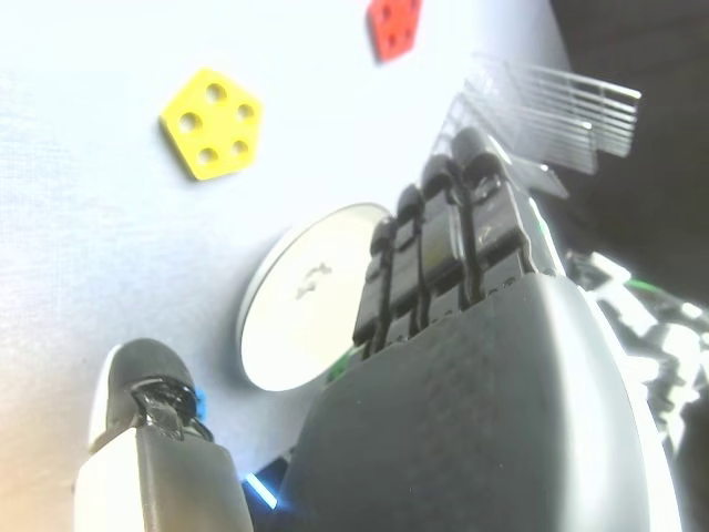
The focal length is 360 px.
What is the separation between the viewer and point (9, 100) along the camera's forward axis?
0.142m

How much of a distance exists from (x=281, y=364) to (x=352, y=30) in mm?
271

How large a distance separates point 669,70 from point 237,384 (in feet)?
2.378

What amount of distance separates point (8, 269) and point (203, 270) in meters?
0.096

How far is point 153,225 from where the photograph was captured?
0.207m

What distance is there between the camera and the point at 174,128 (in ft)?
0.621

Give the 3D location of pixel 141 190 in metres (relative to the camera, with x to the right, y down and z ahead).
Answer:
(-0.128, -0.050, 0.194)

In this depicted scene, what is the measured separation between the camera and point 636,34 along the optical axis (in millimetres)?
520

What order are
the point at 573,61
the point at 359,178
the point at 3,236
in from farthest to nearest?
the point at 573,61 → the point at 359,178 → the point at 3,236

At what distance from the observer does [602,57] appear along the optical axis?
0.573 meters

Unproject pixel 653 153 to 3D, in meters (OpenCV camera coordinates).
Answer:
(0.487, -0.232, 0.642)

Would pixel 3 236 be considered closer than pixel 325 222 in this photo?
Yes

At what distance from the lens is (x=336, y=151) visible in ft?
0.961

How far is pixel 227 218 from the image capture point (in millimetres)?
241

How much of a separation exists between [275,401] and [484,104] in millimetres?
428

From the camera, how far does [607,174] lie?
0.730 meters

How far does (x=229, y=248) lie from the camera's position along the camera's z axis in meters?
0.252

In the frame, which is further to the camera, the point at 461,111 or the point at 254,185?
the point at 461,111

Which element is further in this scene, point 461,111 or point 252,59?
point 461,111

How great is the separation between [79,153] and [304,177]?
0.460ft

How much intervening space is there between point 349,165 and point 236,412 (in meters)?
0.247

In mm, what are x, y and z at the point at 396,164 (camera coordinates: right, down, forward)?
(16, -119, 363)

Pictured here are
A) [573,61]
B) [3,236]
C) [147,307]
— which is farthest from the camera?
[573,61]
